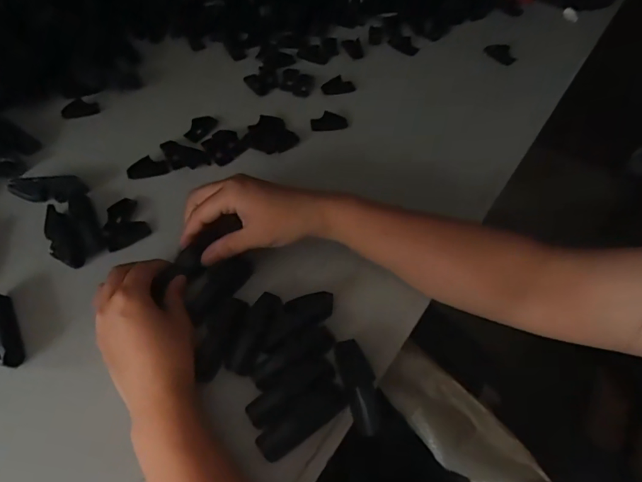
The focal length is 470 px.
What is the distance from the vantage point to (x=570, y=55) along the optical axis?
65.9 centimetres

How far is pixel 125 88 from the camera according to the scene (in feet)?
1.856

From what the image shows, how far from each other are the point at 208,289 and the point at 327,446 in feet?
0.514

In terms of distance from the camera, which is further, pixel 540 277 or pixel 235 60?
pixel 235 60

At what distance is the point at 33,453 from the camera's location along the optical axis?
32.2 centimetres

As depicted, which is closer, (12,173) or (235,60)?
(12,173)

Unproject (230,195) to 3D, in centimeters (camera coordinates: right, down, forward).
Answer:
(-7.5, -3.8, 38.3)

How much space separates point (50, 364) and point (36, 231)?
0.456 ft

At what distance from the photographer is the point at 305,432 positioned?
13.61 inches

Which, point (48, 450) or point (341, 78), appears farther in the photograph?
point (341, 78)

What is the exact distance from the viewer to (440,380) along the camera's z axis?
17.57 inches

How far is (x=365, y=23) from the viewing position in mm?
675

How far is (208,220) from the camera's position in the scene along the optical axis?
39.7 cm

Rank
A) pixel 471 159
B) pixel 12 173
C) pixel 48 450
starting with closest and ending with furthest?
pixel 48 450
pixel 12 173
pixel 471 159

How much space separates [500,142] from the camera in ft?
1.884

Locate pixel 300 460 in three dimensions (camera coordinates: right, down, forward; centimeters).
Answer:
(-1.5, 15.8, 33.9)

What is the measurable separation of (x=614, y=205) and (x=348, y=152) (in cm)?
95.3

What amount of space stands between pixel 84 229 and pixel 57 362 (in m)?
0.126

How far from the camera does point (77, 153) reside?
48.7cm

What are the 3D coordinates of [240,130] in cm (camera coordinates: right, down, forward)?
(-9.2, -12.6, 53.0)

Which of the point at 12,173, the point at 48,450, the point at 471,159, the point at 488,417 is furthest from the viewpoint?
the point at 471,159

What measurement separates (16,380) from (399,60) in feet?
1.857

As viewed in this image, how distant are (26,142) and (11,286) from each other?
0.187 meters
